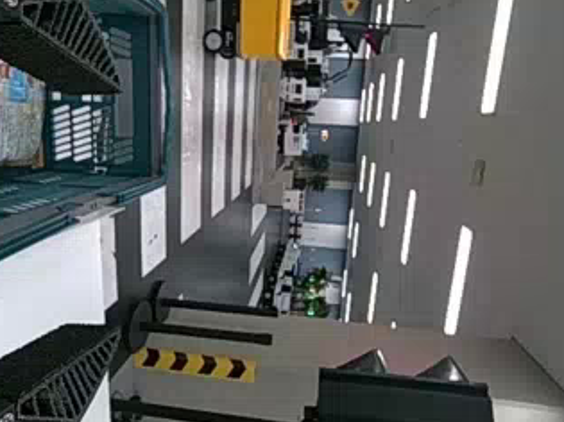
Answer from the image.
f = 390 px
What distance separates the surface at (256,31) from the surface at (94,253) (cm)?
317.6
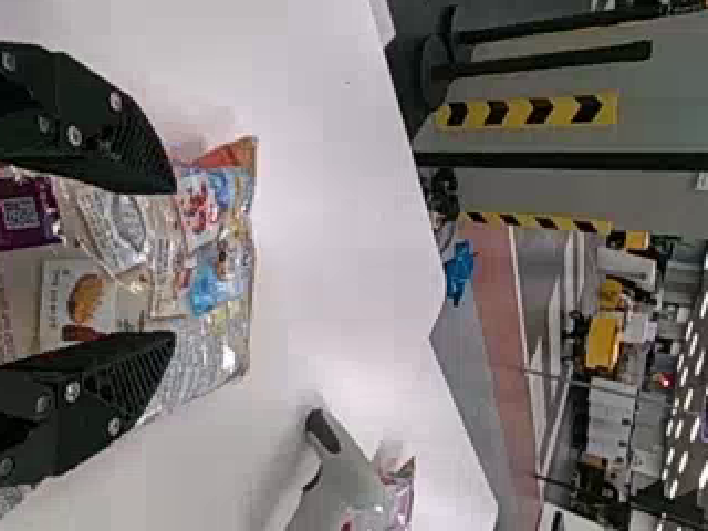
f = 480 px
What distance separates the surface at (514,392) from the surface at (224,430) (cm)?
492.7
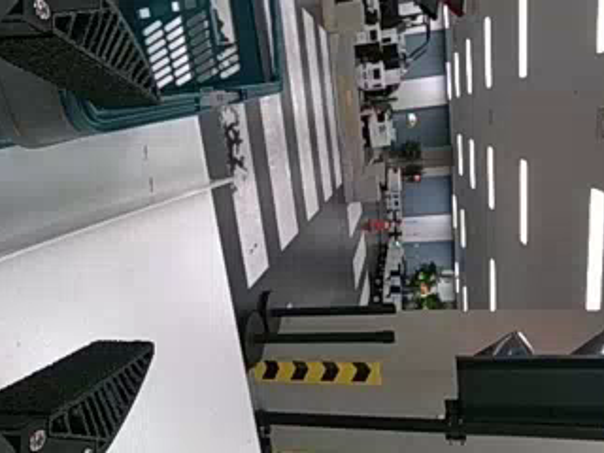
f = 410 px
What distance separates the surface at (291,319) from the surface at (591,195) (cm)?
295.1
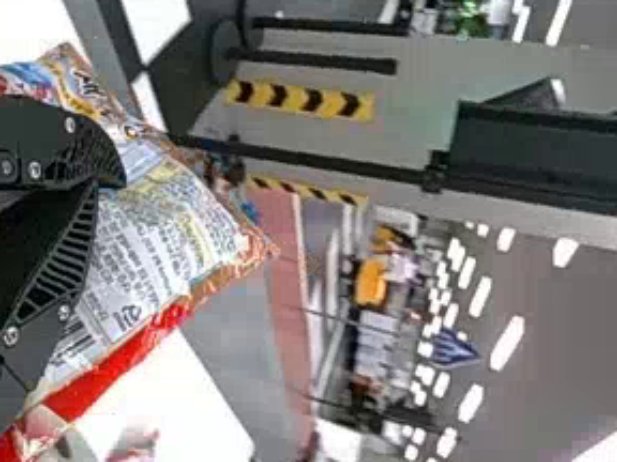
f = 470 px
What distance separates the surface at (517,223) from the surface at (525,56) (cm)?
88.6
